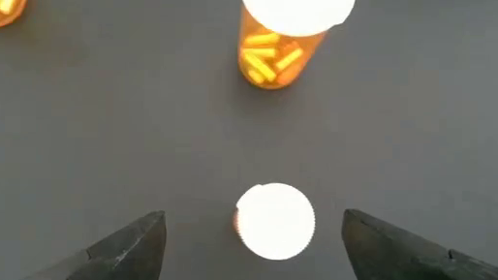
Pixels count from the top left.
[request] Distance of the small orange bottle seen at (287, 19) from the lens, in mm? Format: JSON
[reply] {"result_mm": 120}
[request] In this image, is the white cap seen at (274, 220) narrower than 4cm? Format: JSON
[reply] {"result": true}
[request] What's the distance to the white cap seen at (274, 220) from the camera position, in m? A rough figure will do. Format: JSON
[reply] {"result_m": 0.11}
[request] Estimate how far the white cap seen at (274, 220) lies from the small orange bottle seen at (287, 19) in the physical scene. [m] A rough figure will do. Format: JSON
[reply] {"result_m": 0.08}
